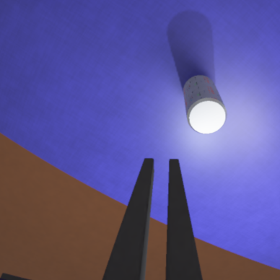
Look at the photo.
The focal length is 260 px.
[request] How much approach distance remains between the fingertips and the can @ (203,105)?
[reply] 25 cm
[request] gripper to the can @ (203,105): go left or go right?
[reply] right
